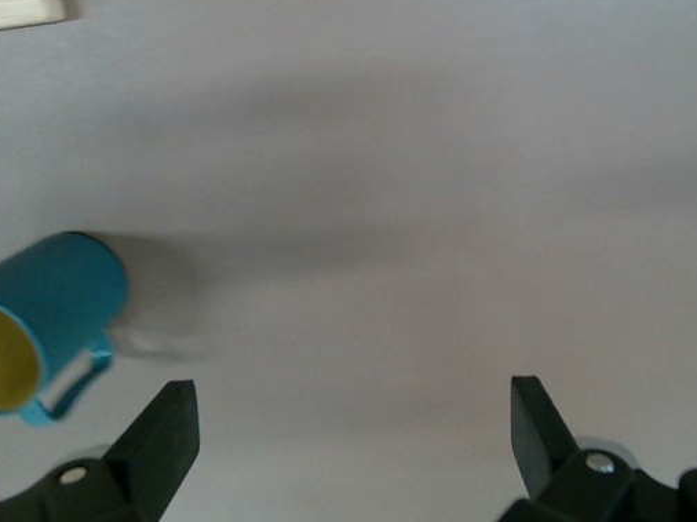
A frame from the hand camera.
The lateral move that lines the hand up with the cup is 18.8 cm left.
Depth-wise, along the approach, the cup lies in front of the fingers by 12.2 cm.
